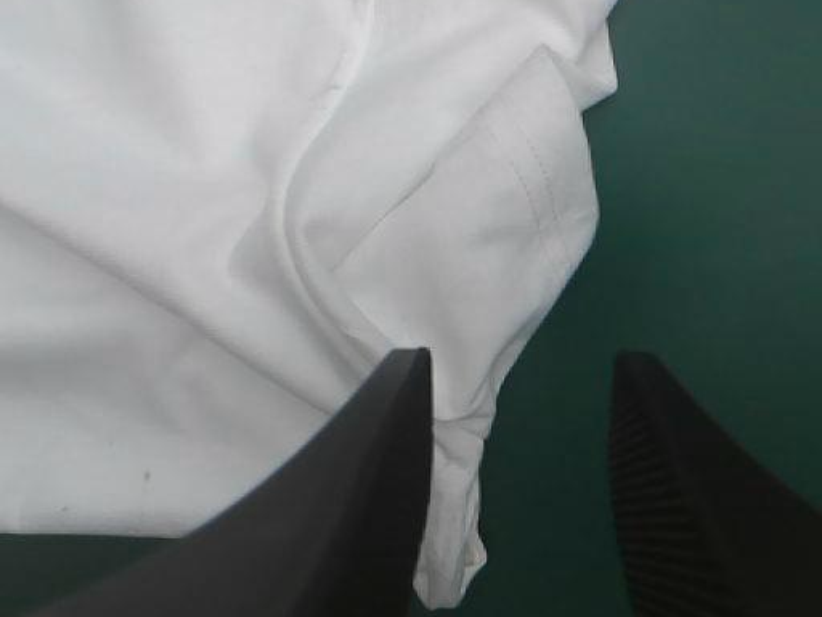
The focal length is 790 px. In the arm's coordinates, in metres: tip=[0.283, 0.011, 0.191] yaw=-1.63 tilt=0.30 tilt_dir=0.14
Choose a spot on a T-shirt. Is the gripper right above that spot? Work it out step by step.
T-shirt: pixel (301, 76)
Where the gripper would land: (538, 294)
Error right in the picture ~ -0.066 m
Error up in the picture ~ 0.057 m
Picture right, in the arm's axes = (cos(yaw), sin(yaw)) = (cos(-1.63), sin(-1.63)) = (-0.059, -0.998)
Picture up, in the arm's axes = (-sin(yaw), cos(yaw)) = (0.998, -0.059)
Move = error right * picture right + error up * picture up = -0.066 * (-0.059, -0.998) + 0.057 * (0.998, -0.059) = (0.061, 0.063) m
New position = tip + move = (0.283, 0.011) + (0.061, 0.063) = (0.344, 0.074) m
Distance to move = sqrt(0.061**2 + 0.063**2) = 0.088 m
Lined up (within 0.02 m)? 0.088 >= 0.02, so no
